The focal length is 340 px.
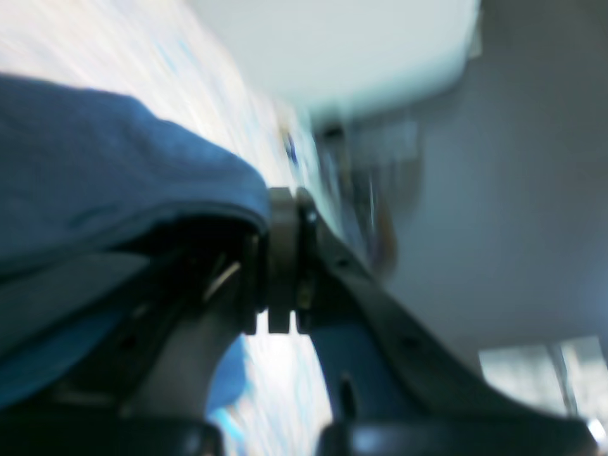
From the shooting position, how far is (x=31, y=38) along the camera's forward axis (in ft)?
0.835

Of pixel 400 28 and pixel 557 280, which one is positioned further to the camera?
pixel 557 280

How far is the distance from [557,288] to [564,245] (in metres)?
0.214

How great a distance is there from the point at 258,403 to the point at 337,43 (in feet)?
2.256

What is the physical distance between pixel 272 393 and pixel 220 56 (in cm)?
61.3

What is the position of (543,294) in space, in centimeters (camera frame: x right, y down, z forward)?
(115.3, 32.5, 175.1)

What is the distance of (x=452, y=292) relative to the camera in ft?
6.105

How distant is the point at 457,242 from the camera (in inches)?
74.38

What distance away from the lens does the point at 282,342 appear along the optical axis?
0.551m

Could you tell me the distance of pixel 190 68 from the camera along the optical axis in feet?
1.713

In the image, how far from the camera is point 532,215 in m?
1.824

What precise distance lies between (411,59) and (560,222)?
1.443m

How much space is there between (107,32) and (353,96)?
69.9 centimetres

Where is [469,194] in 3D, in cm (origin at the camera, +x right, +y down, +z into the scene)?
(87.9, -18.1, 191.3)

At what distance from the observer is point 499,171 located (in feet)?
6.222

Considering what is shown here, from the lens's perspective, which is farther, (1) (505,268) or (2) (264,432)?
(1) (505,268)

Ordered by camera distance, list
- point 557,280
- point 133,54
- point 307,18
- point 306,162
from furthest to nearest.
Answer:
point 557,280 > point 306,162 > point 307,18 > point 133,54

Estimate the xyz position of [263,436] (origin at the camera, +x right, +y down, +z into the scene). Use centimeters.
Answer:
(-5.0, 25.3, 41.2)

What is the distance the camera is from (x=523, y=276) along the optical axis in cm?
178.8

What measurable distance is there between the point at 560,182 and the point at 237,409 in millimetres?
2027

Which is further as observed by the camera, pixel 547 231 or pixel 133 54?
pixel 547 231

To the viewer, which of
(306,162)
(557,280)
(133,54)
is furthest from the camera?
(557,280)

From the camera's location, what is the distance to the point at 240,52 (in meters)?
0.695
